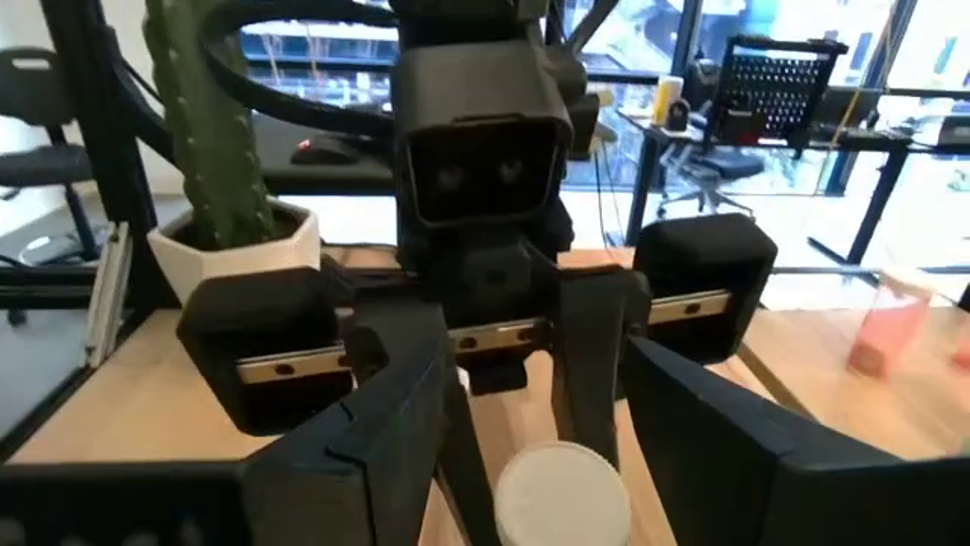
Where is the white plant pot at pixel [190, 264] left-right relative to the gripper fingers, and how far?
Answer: Left: 10.5 inches.
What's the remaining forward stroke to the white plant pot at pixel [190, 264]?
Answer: ~11.5 inches.
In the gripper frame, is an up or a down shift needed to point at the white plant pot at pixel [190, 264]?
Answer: Down.
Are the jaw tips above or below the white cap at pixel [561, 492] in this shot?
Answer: Above.
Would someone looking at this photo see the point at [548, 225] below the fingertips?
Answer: No.
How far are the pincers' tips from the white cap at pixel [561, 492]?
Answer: ~1.1 inches.
